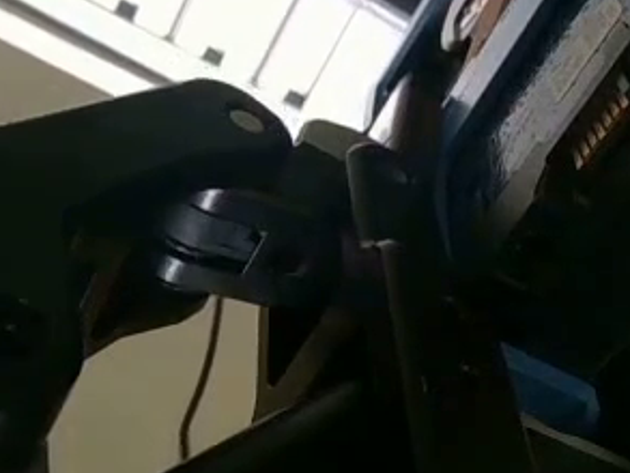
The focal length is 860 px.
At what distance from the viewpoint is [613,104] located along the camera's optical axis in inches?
4.04

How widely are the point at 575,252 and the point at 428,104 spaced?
0.059m

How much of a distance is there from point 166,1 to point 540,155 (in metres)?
0.291

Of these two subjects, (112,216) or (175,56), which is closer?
(112,216)

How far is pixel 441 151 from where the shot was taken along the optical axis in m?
0.140

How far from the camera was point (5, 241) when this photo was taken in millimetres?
85

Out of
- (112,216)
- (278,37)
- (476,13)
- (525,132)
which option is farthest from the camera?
(278,37)

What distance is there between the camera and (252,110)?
118mm

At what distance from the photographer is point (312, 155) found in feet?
0.411

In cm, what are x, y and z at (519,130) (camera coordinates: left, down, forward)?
(-3.0, -1.5, 12.1)

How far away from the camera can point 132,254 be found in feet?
0.349

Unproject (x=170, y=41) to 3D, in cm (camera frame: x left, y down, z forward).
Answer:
(6.2, -8.5, 38.3)

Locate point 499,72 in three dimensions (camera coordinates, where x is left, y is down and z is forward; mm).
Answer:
(-30, -26, 133)

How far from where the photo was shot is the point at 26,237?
0.282 ft

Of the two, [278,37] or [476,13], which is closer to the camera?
[476,13]

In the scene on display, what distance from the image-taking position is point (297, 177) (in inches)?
4.75

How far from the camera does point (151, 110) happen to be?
10.9 centimetres

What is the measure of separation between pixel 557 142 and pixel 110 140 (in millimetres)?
55

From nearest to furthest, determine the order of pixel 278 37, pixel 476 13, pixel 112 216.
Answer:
pixel 112 216
pixel 476 13
pixel 278 37

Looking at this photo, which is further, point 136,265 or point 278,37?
point 278,37

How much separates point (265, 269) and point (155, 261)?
0.014 m

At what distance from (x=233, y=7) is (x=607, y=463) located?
0.308 m
